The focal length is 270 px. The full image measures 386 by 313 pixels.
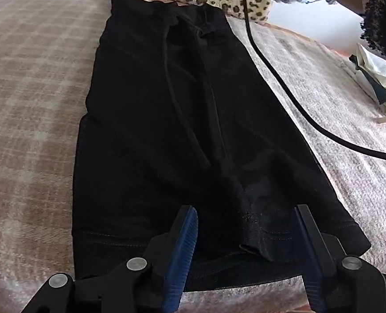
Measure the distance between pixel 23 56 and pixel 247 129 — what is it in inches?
11.21

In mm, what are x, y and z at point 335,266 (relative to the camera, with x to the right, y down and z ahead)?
(41, 34, 69)

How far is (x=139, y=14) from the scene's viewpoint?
39.8 centimetres

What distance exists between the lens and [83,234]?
0.146 meters

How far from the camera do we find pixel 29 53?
280mm

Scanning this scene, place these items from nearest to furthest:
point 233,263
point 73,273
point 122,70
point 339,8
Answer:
point 73,273 → point 233,263 → point 122,70 → point 339,8

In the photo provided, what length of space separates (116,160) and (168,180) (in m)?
0.040

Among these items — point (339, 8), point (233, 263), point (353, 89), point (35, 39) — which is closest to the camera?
point (233, 263)

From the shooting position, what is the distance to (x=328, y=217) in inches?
7.75

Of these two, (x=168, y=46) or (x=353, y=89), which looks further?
(x=353, y=89)

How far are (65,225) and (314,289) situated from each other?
145 mm

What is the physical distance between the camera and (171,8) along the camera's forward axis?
0.462 m

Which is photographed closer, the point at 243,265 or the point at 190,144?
the point at 243,265

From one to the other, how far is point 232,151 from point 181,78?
0.114m

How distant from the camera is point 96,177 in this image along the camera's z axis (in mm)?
178

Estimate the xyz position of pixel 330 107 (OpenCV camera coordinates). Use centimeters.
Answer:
(20.0, -7.2, 35.9)

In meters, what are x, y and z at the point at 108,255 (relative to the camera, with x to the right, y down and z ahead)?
(-0.049, 0.055, 0.142)

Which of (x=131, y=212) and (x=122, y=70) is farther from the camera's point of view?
(x=122, y=70)

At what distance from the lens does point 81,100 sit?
24.1cm

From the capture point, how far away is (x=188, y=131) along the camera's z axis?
0.231 metres

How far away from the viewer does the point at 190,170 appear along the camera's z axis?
20.4 cm

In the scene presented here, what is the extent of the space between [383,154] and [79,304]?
0.367 m
